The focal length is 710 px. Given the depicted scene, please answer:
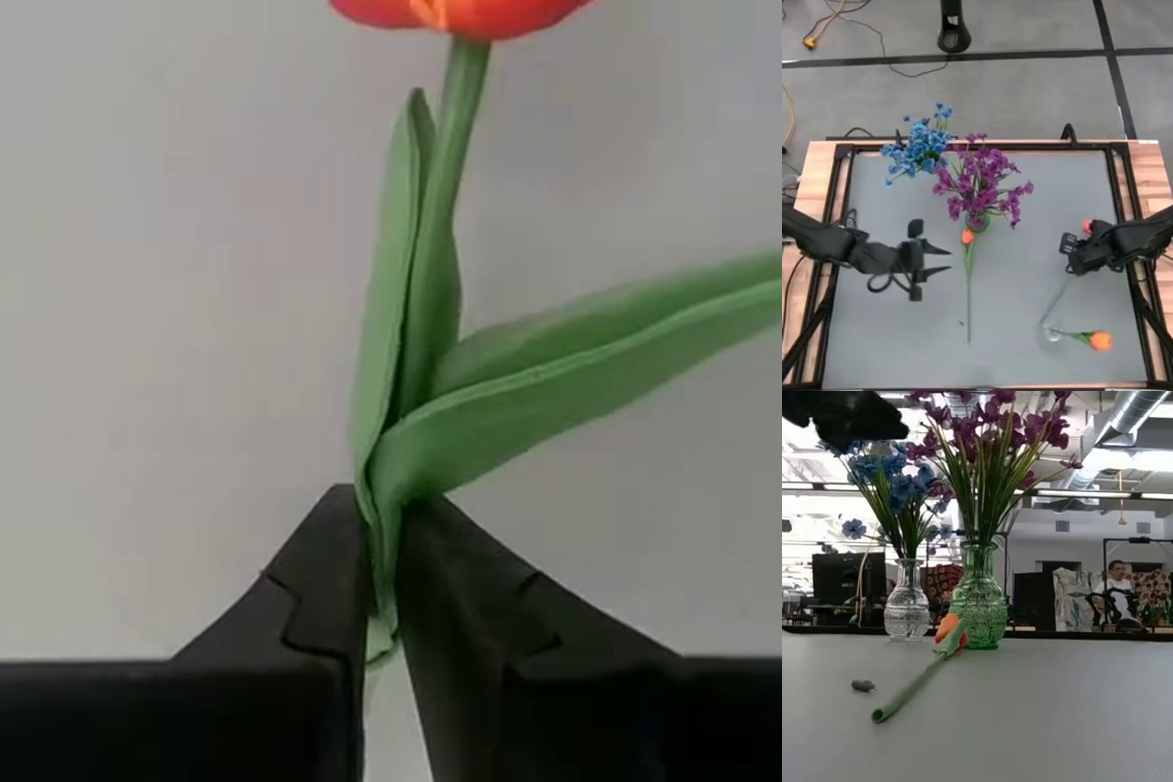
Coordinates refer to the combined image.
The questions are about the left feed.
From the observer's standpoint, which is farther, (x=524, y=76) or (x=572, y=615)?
(x=524, y=76)

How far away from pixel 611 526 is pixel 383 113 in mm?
93

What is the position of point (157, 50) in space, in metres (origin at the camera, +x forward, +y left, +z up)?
(0.138, 0.047, 0.069)

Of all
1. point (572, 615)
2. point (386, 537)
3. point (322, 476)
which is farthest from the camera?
point (322, 476)

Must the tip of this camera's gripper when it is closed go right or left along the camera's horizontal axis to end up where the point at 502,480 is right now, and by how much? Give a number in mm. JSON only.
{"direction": "right", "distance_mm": 24}

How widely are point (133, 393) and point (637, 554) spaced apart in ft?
0.368

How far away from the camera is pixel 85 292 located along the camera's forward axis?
0.497 ft

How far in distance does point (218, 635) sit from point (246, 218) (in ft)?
0.335

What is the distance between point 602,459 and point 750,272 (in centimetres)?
4.3

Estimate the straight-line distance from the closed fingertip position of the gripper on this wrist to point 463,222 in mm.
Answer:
61

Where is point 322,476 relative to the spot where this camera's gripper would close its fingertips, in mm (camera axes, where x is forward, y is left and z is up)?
(45, 14, 0)

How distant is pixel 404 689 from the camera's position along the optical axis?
6.39 inches

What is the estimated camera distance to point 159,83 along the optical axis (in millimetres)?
139

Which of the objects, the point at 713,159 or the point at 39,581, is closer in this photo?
the point at 713,159

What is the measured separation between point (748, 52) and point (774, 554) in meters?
0.092

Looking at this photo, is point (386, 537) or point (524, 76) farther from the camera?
point (524, 76)

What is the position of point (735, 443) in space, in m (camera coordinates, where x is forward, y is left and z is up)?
(0.141, -0.065, -0.010)

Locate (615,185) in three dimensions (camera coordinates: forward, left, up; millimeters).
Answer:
(134, -41, 38)

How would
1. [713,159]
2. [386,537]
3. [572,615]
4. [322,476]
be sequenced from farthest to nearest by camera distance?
[322,476], [713,159], [386,537], [572,615]

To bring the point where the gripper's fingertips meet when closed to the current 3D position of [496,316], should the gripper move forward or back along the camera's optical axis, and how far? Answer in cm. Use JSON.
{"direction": "forward", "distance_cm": 3.2}

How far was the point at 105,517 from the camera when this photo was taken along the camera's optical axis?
0.164 metres

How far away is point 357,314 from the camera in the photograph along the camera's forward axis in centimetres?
14.6

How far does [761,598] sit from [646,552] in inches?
0.95

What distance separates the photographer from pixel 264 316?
0.148 meters

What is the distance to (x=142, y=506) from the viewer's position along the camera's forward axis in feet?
0.532

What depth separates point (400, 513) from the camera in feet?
0.307

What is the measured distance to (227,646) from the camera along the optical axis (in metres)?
0.058
